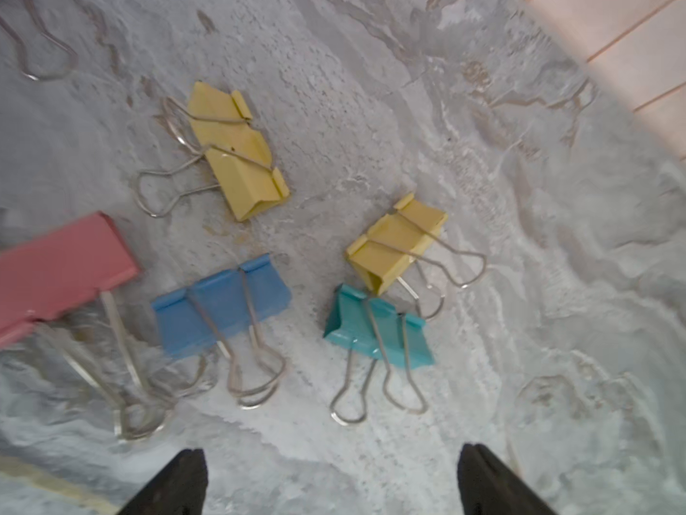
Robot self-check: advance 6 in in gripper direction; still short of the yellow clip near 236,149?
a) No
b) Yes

a

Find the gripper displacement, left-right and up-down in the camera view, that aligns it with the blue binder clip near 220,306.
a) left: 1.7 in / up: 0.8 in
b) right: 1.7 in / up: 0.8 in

a

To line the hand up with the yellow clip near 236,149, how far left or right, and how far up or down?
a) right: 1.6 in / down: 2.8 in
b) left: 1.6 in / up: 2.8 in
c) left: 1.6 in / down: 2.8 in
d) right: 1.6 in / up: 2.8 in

b

